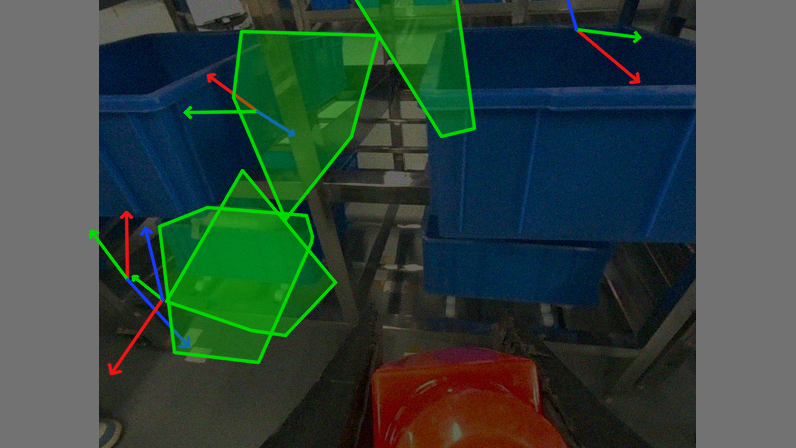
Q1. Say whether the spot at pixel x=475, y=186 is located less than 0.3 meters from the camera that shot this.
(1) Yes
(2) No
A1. 2

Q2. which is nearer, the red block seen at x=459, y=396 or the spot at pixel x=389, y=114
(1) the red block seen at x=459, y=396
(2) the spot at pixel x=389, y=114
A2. 1

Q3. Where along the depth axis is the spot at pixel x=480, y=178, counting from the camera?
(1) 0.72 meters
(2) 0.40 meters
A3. 2

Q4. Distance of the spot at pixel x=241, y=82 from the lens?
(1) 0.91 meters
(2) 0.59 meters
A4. 2

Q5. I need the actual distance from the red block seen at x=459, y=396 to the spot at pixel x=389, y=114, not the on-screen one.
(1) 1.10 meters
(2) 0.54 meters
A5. 1

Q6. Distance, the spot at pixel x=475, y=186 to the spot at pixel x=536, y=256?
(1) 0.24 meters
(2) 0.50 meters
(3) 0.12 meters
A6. 2

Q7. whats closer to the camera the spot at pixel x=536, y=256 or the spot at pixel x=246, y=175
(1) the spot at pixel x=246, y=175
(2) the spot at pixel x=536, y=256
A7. 1

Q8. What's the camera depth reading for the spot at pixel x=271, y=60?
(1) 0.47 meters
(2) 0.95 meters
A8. 1

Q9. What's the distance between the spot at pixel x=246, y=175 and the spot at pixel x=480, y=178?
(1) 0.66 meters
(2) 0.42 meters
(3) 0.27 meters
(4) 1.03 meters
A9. 2

